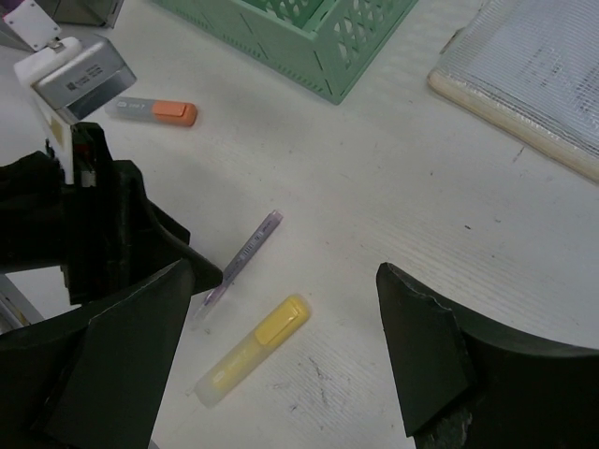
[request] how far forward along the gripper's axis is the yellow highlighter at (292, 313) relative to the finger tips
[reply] 52 mm
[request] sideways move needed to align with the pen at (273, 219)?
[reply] 18 mm to the left
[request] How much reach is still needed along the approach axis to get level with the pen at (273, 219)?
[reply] 131 mm
